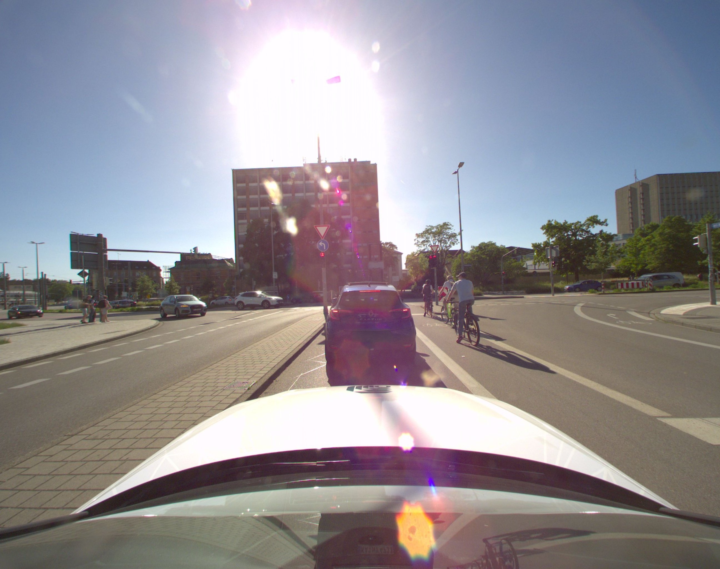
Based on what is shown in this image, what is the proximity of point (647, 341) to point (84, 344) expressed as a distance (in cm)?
1598

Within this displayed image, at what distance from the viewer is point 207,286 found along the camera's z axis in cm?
5058

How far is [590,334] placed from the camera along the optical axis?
7669 mm

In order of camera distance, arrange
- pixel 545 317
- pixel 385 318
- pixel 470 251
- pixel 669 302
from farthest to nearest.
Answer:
pixel 470 251, pixel 669 302, pixel 545 317, pixel 385 318

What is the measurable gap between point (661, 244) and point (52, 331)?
2989 inches

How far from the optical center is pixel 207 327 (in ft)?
39.1

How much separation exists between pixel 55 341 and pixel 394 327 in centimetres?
1339

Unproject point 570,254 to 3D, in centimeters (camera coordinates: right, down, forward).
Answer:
(3319, -448, 4352)

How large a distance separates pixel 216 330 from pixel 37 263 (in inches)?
3147

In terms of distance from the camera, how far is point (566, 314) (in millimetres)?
11741

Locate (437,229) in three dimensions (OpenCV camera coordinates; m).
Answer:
(18.55, -13.69, 69.32)

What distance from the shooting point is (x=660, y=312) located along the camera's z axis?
10919 mm

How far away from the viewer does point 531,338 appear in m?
7.26

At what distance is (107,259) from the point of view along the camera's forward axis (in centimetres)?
1995

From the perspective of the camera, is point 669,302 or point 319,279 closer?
point 669,302

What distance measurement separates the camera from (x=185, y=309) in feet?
60.3

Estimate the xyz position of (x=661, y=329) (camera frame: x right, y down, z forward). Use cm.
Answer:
(894, 137, 812)

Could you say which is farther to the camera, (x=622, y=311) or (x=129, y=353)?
(x=622, y=311)

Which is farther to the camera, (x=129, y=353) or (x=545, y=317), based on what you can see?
(x=545, y=317)

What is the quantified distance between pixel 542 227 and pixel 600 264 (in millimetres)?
14205

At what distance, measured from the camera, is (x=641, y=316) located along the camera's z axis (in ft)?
34.4

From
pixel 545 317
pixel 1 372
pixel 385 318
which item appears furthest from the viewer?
pixel 545 317

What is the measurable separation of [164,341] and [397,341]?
26.9ft
